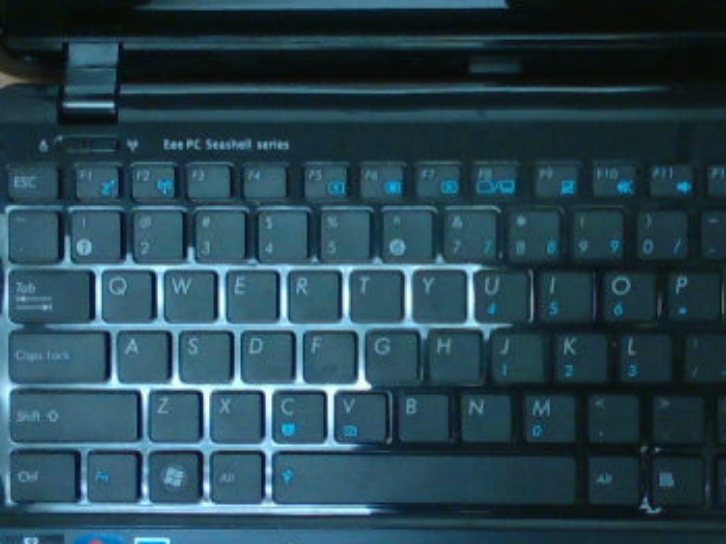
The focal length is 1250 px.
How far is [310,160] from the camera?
329mm

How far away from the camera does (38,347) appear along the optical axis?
32.8cm

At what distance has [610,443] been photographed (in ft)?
1.033

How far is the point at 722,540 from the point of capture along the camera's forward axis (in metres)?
0.309

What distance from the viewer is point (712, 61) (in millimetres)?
325

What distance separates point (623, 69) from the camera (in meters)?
0.329

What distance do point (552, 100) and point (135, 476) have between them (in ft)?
0.473

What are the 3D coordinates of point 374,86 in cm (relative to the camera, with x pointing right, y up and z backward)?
(0.3, 4.9, -33.1)

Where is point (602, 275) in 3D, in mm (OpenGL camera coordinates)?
(61, -1, -318)

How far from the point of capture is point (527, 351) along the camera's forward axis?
12.50 inches

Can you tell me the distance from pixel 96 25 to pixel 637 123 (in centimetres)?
14.4

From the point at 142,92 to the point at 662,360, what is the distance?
0.498 ft

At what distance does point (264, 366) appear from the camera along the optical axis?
32.4cm

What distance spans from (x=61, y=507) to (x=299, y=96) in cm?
12.2

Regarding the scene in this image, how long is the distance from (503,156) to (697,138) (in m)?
0.050

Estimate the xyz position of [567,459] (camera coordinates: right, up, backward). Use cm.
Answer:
(5.1, -4.7, -31.5)

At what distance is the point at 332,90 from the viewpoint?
1.089ft

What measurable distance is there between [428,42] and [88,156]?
9.4 cm
